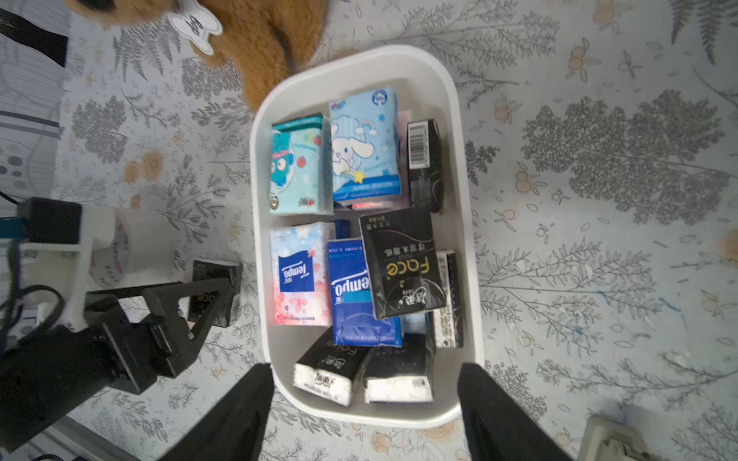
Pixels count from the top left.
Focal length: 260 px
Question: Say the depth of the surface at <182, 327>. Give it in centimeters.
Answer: roughly 21.9 centimeters

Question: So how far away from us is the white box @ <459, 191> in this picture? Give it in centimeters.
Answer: roughly 16.5 centimeters

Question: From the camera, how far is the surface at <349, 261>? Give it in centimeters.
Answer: roughly 19.0 centimeters

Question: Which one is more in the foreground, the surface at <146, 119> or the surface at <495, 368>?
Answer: the surface at <495, 368>

